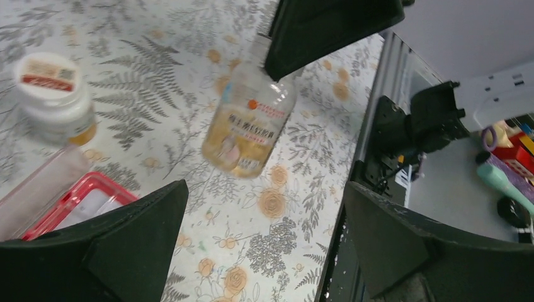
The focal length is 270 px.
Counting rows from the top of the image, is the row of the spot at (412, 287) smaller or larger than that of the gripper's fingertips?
larger
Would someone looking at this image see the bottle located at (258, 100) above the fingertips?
yes
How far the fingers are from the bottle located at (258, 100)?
6 centimeters
